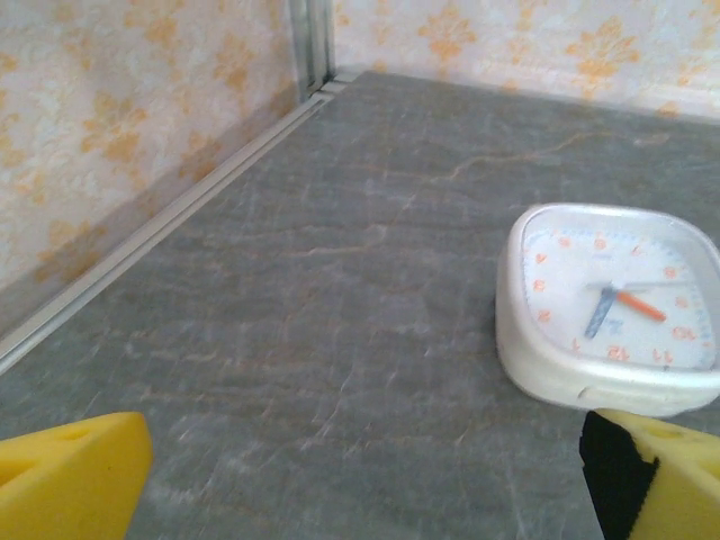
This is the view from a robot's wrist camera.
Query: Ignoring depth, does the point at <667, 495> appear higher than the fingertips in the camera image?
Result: No.
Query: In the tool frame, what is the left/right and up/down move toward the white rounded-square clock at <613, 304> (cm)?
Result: Right: 10.8 centimeters; down: 2.3 centimeters.
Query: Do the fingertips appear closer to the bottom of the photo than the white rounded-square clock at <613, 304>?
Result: Yes.
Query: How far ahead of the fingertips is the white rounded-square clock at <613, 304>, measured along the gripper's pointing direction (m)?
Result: 0.096 meters.
